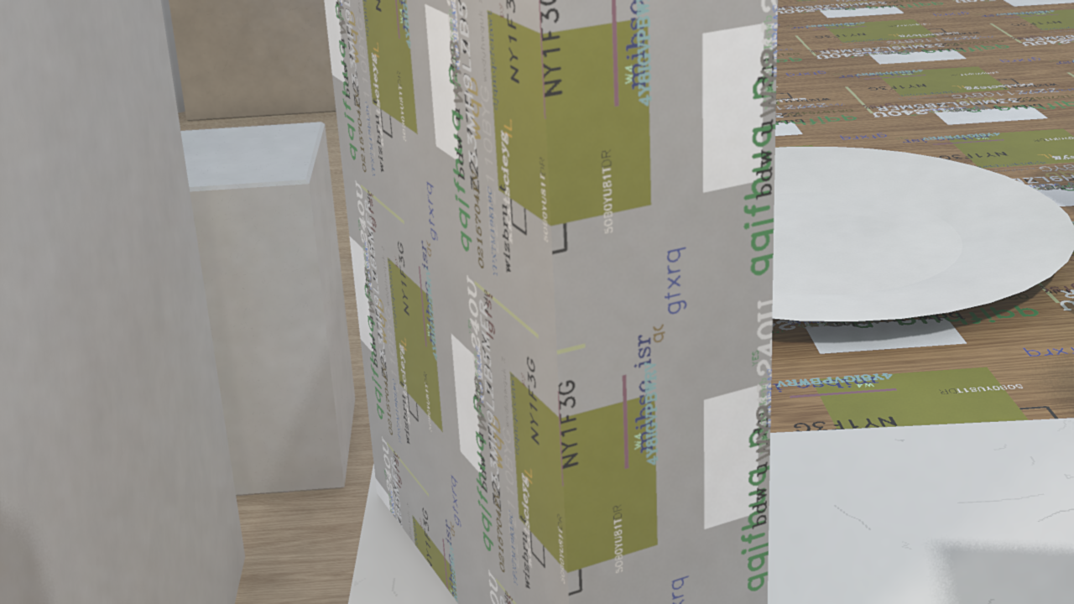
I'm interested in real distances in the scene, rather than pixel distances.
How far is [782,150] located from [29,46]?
505 mm

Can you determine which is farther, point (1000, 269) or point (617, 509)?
point (1000, 269)

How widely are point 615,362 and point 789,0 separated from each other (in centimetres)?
105.7

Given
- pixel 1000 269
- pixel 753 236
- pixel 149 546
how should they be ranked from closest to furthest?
1. pixel 753 236
2. pixel 1000 269
3. pixel 149 546

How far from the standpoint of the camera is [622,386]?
38.4cm

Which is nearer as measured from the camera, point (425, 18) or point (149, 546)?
point (425, 18)

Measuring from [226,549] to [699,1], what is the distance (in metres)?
1.30

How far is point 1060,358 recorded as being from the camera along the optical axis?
2.155 feet

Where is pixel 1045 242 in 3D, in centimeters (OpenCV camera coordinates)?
(26.2, -3.0, 75.0)

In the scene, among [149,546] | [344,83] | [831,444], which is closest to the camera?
[344,83]

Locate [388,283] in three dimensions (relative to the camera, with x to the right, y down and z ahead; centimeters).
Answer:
(-5.1, -0.6, 49.7)

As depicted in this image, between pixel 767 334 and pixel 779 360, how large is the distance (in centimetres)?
27.5

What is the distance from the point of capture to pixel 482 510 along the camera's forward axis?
0.46m

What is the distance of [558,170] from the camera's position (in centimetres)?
35.4

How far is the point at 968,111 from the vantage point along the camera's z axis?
101.5cm

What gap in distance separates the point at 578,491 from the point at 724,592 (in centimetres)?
6.6

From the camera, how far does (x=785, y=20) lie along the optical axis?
1295 mm

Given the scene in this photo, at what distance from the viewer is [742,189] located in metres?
0.38

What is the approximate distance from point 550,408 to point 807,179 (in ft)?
1.72

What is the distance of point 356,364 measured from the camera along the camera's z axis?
6.952 feet

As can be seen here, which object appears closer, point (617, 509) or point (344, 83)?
point (617, 509)

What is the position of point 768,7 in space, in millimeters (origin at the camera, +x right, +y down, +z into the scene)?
(58, -73, 363)

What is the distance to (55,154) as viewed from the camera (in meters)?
1.02
